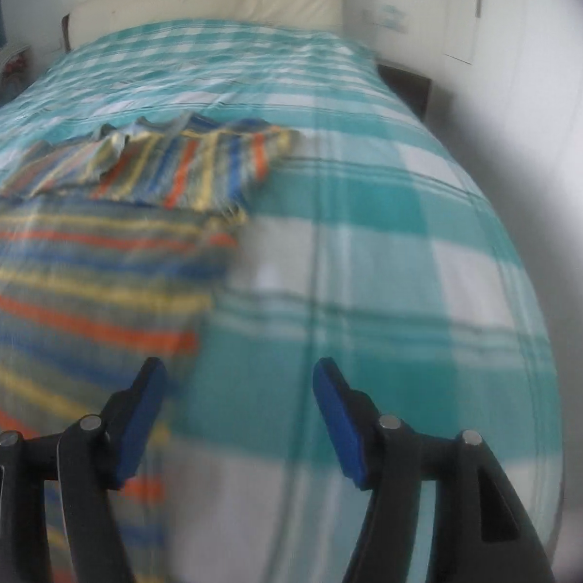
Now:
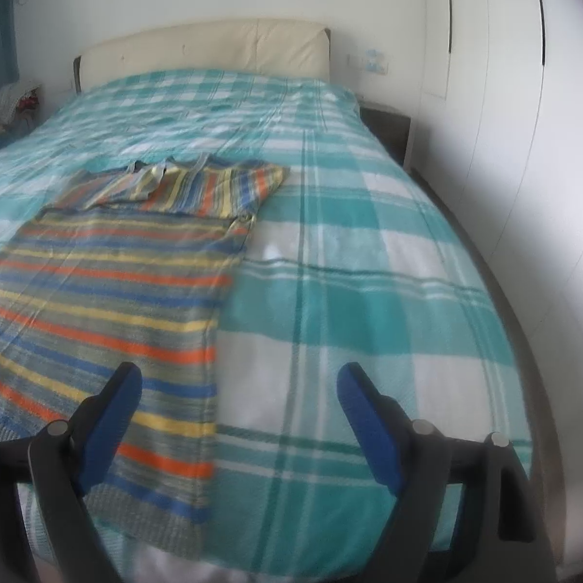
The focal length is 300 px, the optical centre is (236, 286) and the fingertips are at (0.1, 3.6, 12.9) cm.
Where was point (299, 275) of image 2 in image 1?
[311, 329]
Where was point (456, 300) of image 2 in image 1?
[522, 365]
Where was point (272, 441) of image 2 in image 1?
out of view
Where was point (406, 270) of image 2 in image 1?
[466, 313]
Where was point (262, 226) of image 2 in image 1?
[256, 225]
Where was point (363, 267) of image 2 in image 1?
[409, 307]
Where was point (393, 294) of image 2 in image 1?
[451, 365]
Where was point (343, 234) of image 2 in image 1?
[379, 245]
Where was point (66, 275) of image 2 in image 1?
out of view
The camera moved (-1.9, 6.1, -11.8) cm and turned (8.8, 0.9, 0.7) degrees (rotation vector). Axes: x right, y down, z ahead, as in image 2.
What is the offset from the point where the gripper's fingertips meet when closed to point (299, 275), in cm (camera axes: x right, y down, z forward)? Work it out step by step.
Same point in image 1: (311, 329)
Lens distortion: small
With the camera's turn undone = (311, 329) rotated by (-8.8, -0.9, -0.7) degrees = (309, 376)
Parallax in y = 376 - 275 = 101 px
Pixels from centre = 376 - 286 = 90 px
Depth = (focal length * move down - pixels from centre * move ahead) / parallax = (300 * 6.1 - 90 * (-11.8)) / 101 = (1830 - (-1062)) / 101 = 2892 / 101 = 28.6 cm
Right of the camera = (x - centre x) * depth / focal length = (299 - 236) * 28.6 / 300 = 6.0 cm
Down from the camera = (y - centre y) * depth / focal length = (275 - 286) * 28.6 / 300 = -1.0 cm
From the fingertips = (right, down, depth) - fingertips = (6.0, -1.0, 28.6) - (0.1, 3.6, 12.9) = (5.9, -4.6, 15.7) cm
Between the fingers? no
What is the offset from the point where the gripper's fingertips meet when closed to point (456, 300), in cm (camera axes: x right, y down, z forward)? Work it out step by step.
Same point in image 1: (522, 365)
Lens distortion: too large to triangulate
Depth ~ 24.9 cm
Right of the camera ~ 22.7 cm
Down from the camera ~ 1.4 cm
From the fingertips = (right, down, depth) - fingertips = (22.7, 1.4, 24.9) - (0.1, 3.6, 12.9) = (22.6, -2.2, 12.0) cm
Between the fingers? no
